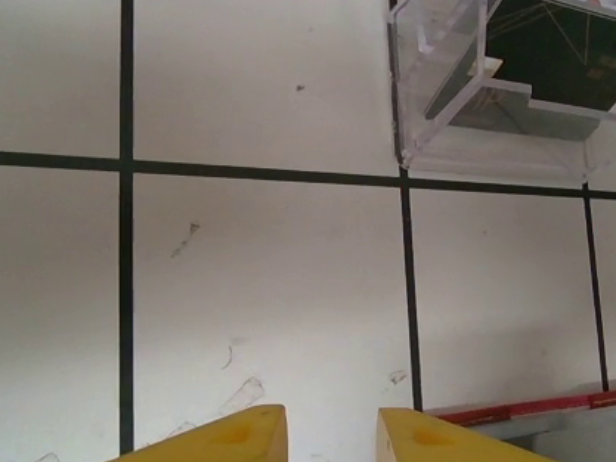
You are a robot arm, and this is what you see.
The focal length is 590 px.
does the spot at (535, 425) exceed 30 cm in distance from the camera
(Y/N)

N.

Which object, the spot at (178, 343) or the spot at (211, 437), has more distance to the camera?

spot at (178, 343)

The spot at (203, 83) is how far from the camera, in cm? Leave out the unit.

18.7

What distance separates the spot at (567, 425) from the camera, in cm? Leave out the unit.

22.8

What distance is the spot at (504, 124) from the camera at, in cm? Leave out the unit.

22.0

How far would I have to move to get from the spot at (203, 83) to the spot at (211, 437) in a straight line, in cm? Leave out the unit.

13.4

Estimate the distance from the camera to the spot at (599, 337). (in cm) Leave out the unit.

25.2

